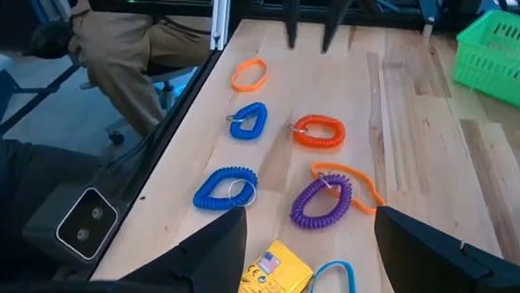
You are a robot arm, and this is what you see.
the blue coil at x=205, y=202 approach-axis distance ahead of gripper: 14 cm
the blue coil at x=205, y=202 horizontal side vs hand: left
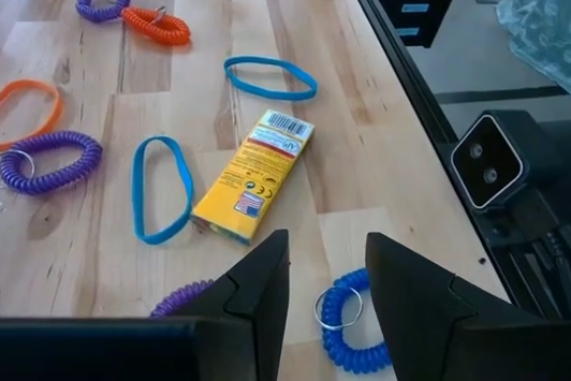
the purple coil at x=37, y=186 approach-axis distance ahead of gripper: 9 cm
the small yellow rectangular box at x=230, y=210 horizontal side vs hand: left
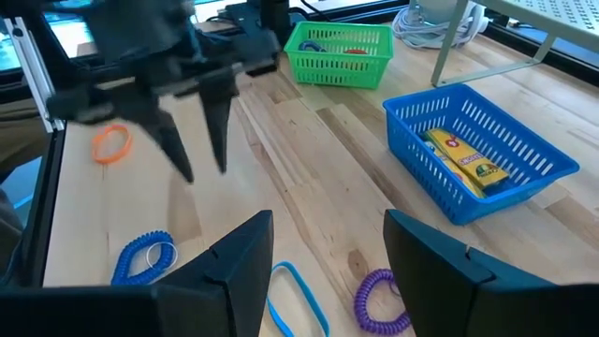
the blue basket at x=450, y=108 approach-axis distance ahead of gripper: 27 cm
the purple coil at x=371, y=281 horizontal side vs hand: right
